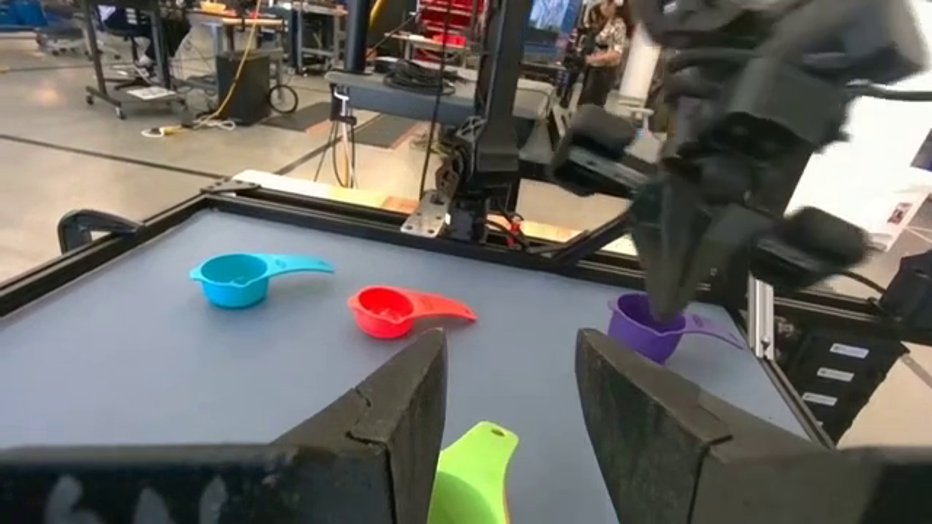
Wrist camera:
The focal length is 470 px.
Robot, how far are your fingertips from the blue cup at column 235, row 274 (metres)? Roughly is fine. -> roughly 0.44m
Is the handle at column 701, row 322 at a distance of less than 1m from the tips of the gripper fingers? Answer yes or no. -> Yes.
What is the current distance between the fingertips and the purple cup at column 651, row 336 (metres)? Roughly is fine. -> Something like 0.40m.
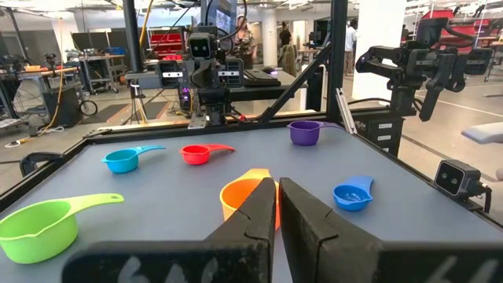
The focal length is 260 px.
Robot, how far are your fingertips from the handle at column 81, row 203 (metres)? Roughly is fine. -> roughly 0.35m
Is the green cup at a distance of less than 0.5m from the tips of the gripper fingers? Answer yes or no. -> Yes.
